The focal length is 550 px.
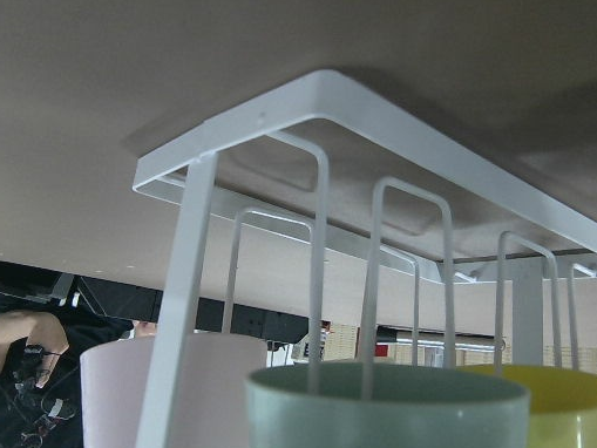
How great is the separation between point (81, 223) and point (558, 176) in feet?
1.088

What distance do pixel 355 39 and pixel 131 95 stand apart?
0.285 feet

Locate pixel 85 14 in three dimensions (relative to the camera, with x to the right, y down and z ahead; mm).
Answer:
(-55, -54, 142)

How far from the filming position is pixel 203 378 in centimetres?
20.4

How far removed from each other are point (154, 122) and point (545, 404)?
185 mm

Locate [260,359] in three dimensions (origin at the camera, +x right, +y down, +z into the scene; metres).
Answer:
(-0.015, 0.056, 0.229)

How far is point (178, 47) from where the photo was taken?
0.496ft

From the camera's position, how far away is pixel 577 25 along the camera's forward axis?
117mm

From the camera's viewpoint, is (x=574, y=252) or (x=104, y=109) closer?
(x=104, y=109)

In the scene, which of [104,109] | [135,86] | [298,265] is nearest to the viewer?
[135,86]

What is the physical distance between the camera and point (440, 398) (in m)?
0.171

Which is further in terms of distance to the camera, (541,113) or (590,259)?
(590,259)

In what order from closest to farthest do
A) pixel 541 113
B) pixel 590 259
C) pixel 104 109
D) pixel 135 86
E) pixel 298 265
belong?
1. pixel 541 113
2. pixel 135 86
3. pixel 104 109
4. pixel 590 259
5. pixel 298 265

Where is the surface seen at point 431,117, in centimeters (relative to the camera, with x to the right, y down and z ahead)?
(4.2, -3.4, 17.1)

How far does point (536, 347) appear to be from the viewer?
0.316m

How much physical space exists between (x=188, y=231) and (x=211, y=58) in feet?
0.201

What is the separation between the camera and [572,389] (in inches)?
8.10

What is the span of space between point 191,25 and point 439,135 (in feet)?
0.280

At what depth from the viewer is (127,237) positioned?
443 millimetres

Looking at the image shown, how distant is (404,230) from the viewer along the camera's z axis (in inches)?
12.10

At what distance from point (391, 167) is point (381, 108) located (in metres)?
0.059

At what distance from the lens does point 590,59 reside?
0.420ft
